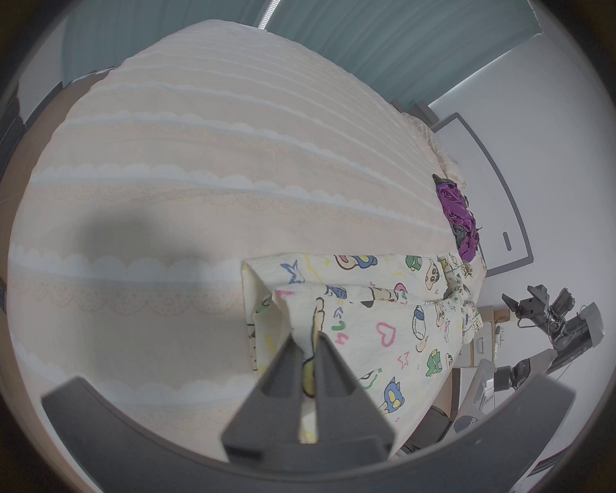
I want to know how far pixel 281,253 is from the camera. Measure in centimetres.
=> It's 13.1 cm away.
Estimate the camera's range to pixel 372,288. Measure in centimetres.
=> 13.8 cm.
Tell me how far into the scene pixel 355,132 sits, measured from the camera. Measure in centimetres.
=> Roughly 29.6 cm from the viewpoint.
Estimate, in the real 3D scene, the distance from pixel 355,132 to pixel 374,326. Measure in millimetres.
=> Around 352 mm, point to point.
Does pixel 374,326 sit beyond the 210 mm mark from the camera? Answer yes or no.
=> no
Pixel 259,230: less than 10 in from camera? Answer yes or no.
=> yes
